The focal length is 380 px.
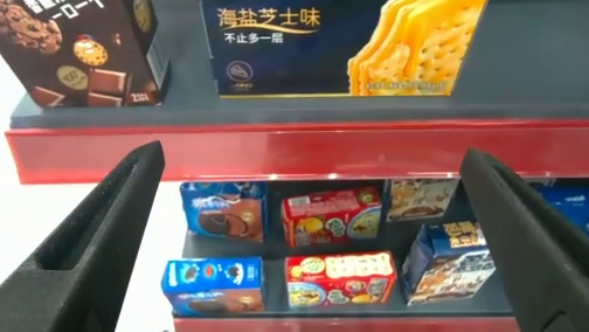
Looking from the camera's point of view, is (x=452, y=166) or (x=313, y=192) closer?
(x=452, y=166)

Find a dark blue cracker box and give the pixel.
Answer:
(352, 29)

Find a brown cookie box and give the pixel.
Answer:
(60, 29)

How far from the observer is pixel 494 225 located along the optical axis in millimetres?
108

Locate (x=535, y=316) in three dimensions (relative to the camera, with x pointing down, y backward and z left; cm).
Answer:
(3.6, -9.0, -5.7)

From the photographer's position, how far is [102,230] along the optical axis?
0.281 ft

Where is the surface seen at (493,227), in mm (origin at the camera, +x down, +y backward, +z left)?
(17, -109, -56)

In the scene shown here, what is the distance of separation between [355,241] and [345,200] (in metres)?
0.07

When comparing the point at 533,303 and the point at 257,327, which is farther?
the point at 257,327

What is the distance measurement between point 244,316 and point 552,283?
0.47 meters

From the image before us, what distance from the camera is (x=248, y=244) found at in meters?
0.56

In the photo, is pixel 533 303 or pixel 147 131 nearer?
pixel 533 303

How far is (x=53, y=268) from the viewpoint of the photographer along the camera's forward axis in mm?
78

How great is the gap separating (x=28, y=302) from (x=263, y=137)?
0.617ft

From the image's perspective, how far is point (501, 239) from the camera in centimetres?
10.5

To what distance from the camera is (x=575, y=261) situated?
0.09 metres

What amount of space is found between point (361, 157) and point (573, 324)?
17.9 centimetres

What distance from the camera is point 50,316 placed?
0.220 feet

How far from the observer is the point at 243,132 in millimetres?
247
